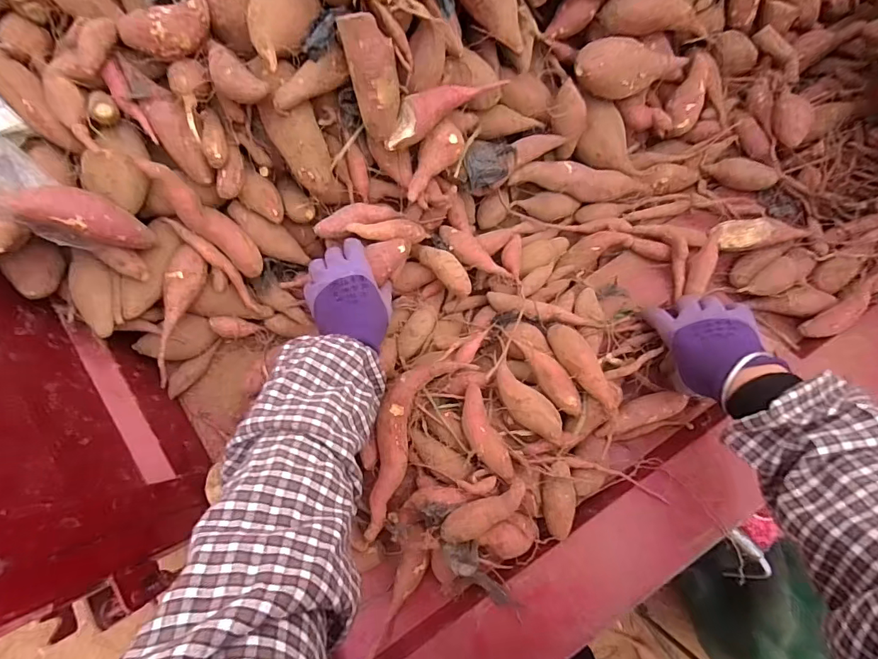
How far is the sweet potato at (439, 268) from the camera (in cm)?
58.6
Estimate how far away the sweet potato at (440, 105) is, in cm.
53.7
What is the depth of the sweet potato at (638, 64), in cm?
58.2
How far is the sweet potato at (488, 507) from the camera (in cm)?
47.9
